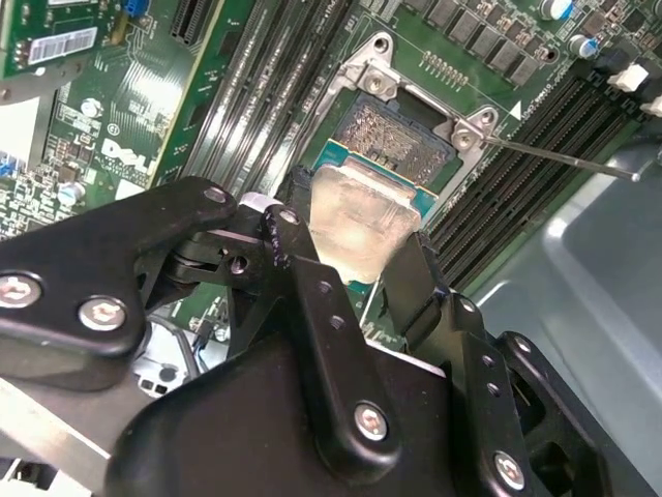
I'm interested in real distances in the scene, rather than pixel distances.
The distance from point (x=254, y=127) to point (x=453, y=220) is 105 mm.
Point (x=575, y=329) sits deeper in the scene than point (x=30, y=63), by 62 mm.
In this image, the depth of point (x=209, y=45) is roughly 133 mm.
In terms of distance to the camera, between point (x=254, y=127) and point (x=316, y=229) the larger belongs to point (x=254, y=127).
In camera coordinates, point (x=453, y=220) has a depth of 205 mm.
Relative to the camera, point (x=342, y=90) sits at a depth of 170 mm.
